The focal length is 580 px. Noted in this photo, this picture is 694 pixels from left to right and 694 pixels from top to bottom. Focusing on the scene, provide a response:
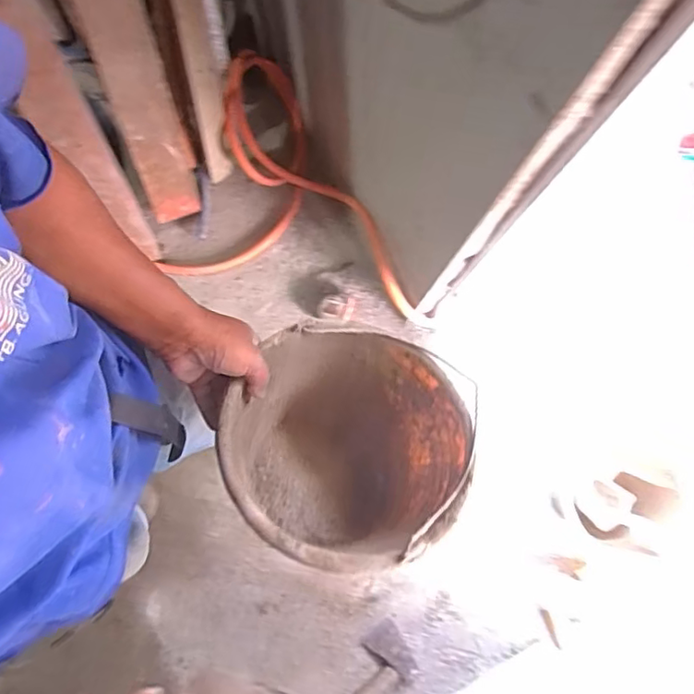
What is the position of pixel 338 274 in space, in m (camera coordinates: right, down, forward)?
(-0.023, -0.177, 1.392)

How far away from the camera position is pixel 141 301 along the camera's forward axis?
48.9cm

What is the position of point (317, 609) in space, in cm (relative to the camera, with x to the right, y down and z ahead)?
(-6.3, 52.7, 124.7)

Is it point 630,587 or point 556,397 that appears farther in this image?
point 556,397

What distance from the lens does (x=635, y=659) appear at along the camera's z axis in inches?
47.05

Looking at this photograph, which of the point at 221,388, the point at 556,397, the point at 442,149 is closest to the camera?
the point at 221,388

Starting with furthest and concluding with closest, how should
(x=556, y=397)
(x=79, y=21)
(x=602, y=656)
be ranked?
(x=556, y=397)
(x=602, y=656)
(x=79, y=21)

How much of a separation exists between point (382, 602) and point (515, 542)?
0.331m

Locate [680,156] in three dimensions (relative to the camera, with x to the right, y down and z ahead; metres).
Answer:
(0.701, -0.406, 1.246)

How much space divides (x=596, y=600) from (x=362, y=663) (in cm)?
49.0

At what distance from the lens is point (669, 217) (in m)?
1.323

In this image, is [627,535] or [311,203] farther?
[311,203]

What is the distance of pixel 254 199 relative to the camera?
1417 millimetres

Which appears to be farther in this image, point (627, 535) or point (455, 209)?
point (627, 535)

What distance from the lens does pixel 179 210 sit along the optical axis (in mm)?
1343

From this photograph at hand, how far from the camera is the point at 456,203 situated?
112.6 cm

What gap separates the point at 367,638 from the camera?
4.073 ft

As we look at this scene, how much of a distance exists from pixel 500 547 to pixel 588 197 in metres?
0.797

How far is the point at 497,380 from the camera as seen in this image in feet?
4.668

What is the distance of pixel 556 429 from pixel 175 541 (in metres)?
0.882

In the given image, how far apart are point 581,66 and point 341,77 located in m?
0.859

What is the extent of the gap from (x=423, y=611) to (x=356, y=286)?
69.8cm

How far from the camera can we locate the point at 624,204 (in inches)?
51.41
